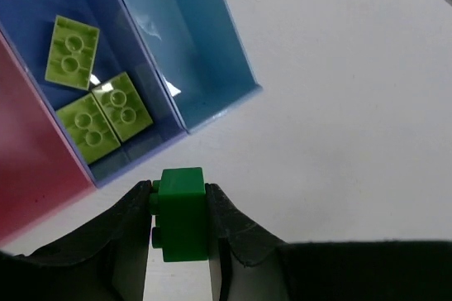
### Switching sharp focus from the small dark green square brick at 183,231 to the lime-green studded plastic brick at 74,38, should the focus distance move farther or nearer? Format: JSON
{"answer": "farther"}

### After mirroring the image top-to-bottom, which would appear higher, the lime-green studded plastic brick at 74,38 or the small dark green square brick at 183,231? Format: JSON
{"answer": "the small dark green square brick"}

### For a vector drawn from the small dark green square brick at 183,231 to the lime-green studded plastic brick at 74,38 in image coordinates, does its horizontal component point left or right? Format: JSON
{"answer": "left"}

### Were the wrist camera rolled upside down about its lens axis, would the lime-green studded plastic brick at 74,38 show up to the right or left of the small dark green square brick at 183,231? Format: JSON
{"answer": "right"}

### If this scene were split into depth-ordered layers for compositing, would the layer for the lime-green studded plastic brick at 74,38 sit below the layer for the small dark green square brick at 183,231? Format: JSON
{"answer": "yes"}

